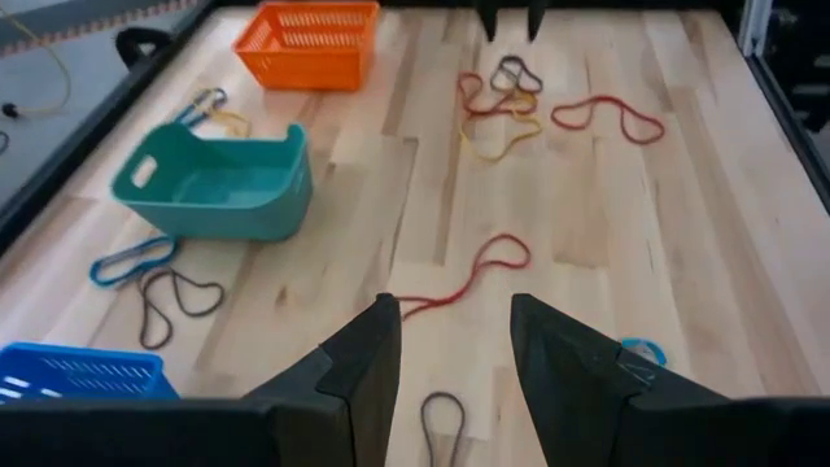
Along the gripper's pointing direction, the blue basket at pixel x=47, y=371 lies ahead of the fingertips by 13 centimetres.
The arm's lateral step to align the jaws with the teal basket at pixel x=212, y=188 is 21 centimetres left.
From the fingertips, the distance to the orange basket at pixel x=304, y=53 comes to 43 centimetres.
In the gripper's camera frame, the direction toward the blue basket at pixel x=47, y=371 is down.
To grasp the blue basket at pixel x=47, y=371, the jaws have to slide left.
Depth-wise, along the approach, the teal basket at pixel x=212, y=188 lies in front of the fingers by 31 centimetres.
